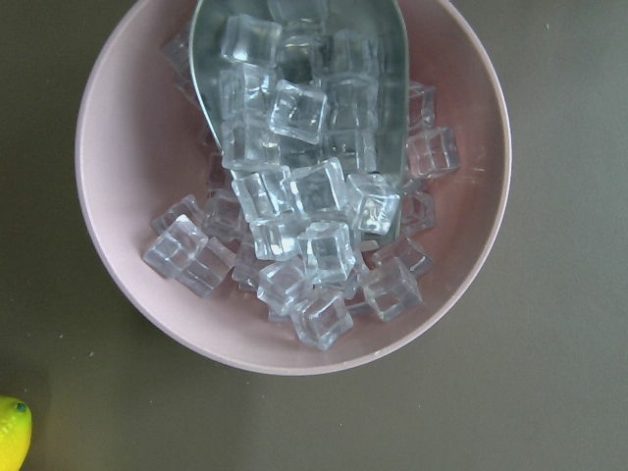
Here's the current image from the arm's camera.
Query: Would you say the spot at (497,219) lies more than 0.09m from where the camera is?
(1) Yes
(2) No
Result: 1
